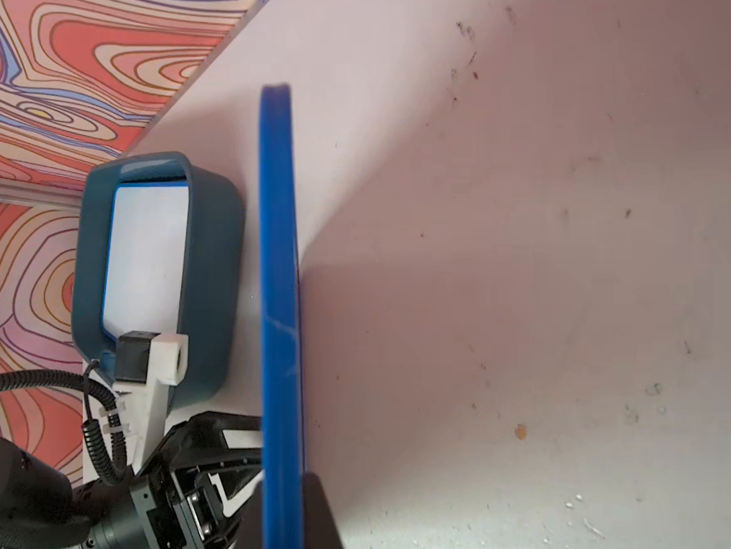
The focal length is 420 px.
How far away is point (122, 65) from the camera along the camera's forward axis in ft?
1.649

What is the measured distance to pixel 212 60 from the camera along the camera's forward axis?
0.505 metres

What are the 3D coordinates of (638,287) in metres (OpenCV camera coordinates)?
(0.126, 0.005, 0.228)

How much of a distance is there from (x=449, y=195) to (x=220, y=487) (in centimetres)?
28.7

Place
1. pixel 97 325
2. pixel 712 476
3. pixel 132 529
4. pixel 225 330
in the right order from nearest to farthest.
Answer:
pixel 712 476
pixel 132 529
pixel 225 330
pixel 97 325

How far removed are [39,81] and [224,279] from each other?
15.83 inches

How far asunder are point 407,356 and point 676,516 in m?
0.145

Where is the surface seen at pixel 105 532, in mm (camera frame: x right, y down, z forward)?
(-184, 170, 275)

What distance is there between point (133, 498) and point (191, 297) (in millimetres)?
155

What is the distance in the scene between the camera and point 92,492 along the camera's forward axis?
0.289 m

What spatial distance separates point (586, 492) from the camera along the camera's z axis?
0.237 m

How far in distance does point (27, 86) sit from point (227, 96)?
30.8cm

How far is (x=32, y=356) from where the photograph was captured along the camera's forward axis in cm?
70.1

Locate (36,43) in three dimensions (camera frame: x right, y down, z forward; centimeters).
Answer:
(-39.9, -26.2, 44.3)

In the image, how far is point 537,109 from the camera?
25.9 cm

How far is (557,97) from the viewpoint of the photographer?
0.827 ft

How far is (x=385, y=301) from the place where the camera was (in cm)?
31.4

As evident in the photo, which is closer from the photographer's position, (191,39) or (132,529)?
(132,529)

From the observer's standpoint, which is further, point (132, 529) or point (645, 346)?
point (132, 529)

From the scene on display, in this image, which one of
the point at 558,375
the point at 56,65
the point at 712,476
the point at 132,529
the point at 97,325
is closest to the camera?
the point at 712,476

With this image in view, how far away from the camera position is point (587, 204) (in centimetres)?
24.2

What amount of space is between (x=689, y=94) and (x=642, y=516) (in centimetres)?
18.1

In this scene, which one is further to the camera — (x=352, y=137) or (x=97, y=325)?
(x=97, y=325)
